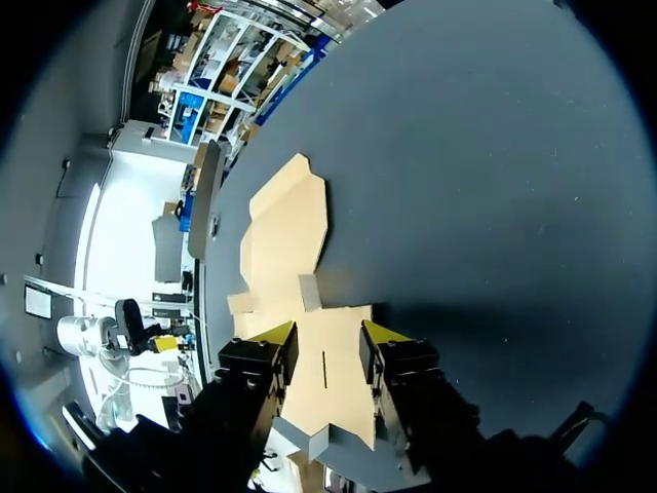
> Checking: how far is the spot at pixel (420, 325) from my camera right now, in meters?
0.144 meters
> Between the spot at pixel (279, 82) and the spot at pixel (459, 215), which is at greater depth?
The spot at pixel (279, 82)
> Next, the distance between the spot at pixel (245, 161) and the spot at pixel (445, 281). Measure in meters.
0.582 meters
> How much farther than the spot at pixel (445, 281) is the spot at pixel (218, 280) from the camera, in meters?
0.458 meters
